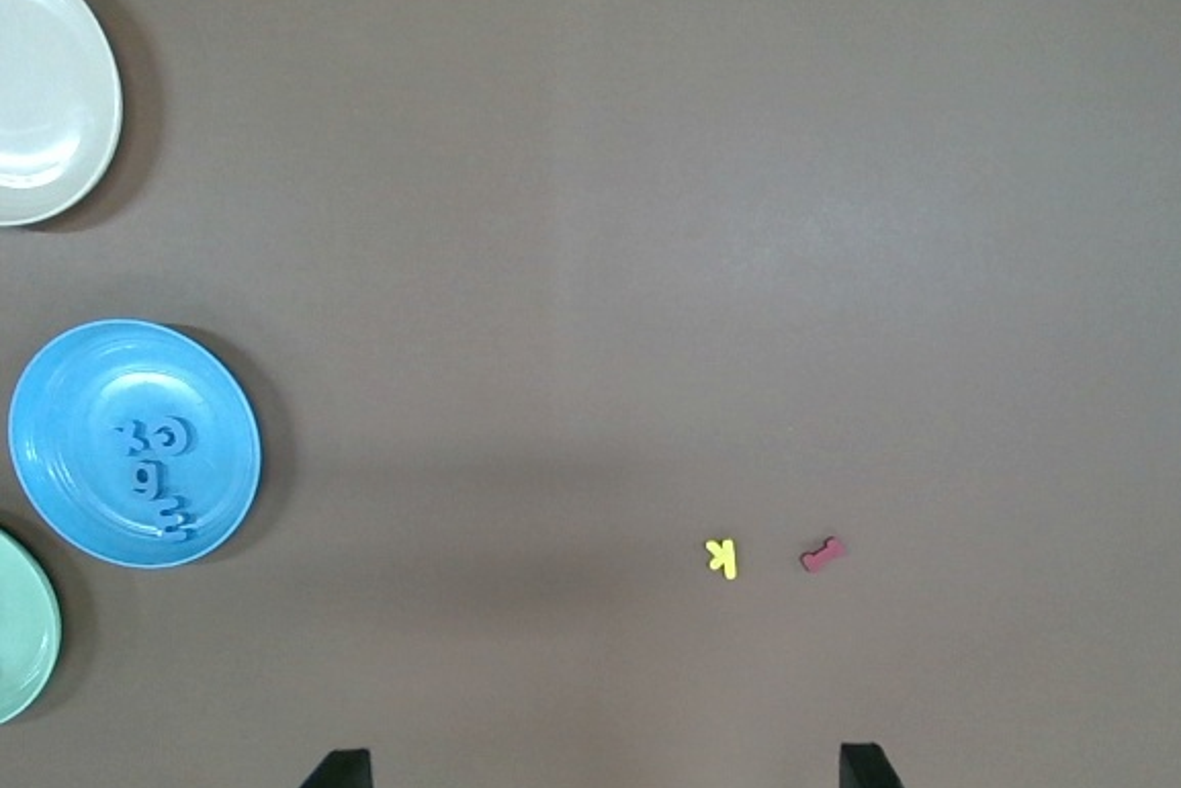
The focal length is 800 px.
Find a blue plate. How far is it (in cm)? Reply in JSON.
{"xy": [134, 432], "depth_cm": 63.1}
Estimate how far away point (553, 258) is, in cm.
61.2
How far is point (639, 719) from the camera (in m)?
0.681
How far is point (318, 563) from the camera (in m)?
0.660
